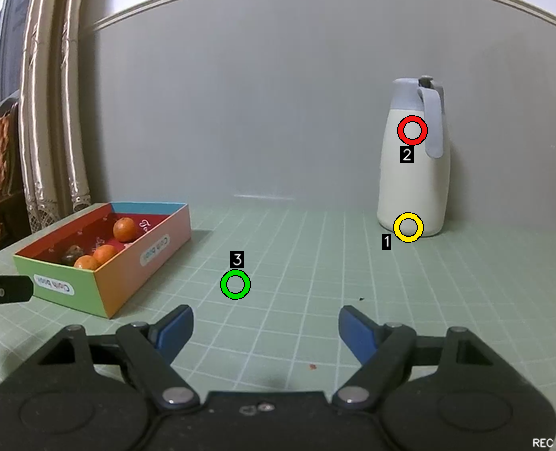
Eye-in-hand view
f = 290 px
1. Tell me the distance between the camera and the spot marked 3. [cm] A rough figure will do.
34 centimetres
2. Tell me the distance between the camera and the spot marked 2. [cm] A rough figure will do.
41 centimetres
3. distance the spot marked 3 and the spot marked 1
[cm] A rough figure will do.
30 centimetres
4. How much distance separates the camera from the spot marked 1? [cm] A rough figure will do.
46 centimetres
